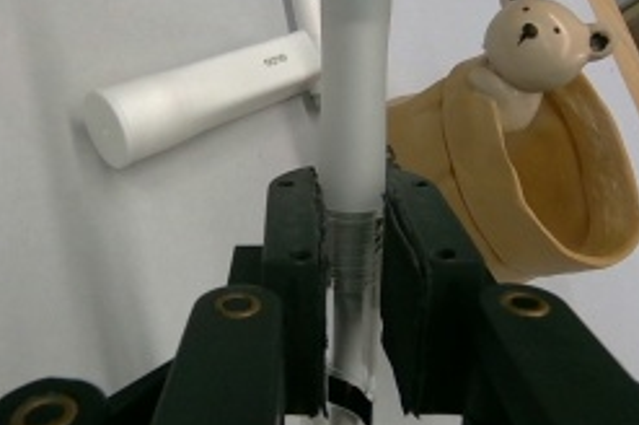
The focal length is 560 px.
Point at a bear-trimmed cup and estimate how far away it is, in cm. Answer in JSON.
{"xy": [539, 159], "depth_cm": 21.1}
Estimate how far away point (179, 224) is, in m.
0.18
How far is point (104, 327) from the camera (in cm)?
16.2
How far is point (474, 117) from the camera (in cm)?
16.5
